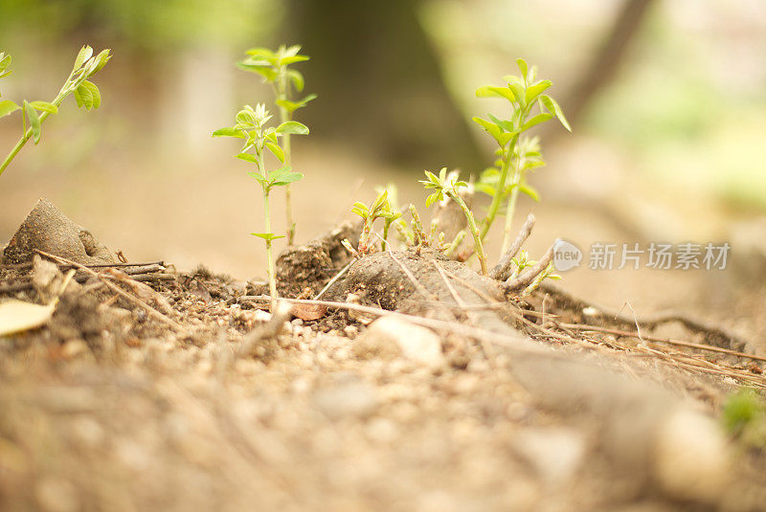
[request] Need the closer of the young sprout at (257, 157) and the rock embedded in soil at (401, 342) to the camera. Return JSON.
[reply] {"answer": "rock embedded in soil"}
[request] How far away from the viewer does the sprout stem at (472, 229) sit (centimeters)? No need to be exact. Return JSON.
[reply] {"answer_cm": 33}
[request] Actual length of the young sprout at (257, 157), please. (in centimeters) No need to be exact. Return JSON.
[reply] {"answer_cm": 10}
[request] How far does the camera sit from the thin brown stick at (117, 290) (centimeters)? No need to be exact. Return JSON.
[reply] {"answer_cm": 30}
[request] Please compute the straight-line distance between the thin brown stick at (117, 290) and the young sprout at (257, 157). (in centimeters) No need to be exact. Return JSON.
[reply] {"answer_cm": 9}
